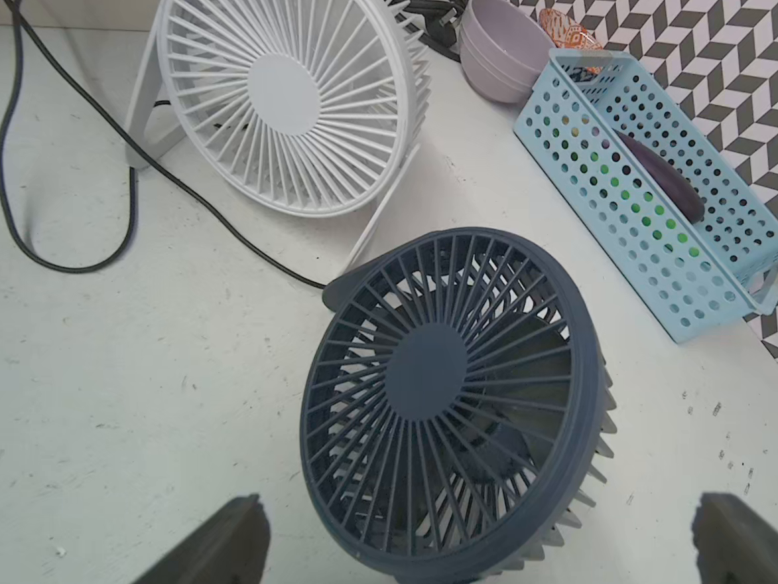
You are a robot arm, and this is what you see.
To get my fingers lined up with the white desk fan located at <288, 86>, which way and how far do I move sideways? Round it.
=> Should be 0.09 m to the left.
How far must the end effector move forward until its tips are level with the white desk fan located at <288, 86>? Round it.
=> 0.17 m along the approach axis.
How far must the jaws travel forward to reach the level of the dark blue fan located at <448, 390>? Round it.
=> I'd say 0.06 m.
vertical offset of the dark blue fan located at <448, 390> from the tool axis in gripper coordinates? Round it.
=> Move 0.03 m down.
